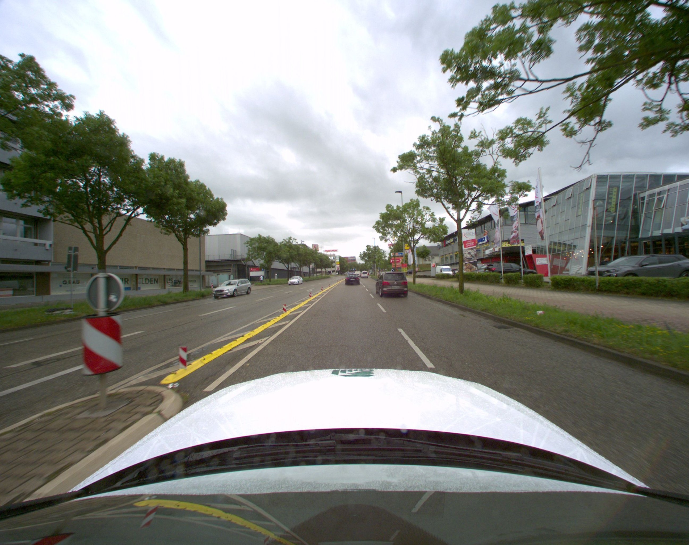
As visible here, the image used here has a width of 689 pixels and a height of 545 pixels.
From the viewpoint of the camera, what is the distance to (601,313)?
6748 mm

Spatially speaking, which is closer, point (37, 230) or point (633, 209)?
point (37, 230)

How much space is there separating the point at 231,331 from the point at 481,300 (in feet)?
31.1

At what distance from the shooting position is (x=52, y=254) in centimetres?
2416

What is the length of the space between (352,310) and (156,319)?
8306 millimetres

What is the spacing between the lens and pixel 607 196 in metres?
26.1

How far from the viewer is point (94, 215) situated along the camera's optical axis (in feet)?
47.8

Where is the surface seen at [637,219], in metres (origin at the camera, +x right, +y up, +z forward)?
(29.09, 5.10, 26.00)

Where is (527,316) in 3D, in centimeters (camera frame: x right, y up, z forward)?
(512, -129, 742)

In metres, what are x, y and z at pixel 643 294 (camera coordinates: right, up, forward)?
(11.59, -0.91, 10.15)

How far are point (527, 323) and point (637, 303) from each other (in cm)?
524

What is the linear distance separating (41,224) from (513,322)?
3821 cm

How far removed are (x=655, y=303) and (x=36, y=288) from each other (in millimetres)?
42146

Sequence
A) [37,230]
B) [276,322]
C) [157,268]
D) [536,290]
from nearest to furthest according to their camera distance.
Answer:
[276,322] → [536,290] → [37,230] → [157,268]

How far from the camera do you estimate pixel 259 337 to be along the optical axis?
649cm

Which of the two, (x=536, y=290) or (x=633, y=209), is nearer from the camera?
(x=536, y=290)

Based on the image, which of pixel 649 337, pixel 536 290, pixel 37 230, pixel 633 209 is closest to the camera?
pixel 649 337

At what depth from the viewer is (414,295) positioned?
676 inches

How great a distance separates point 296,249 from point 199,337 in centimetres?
4793

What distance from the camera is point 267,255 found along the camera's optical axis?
2101 inches

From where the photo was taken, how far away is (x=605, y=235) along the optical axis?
85.9ft

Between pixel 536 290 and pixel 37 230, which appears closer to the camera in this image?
pixel 536 290

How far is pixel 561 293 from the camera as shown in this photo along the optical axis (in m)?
12.4
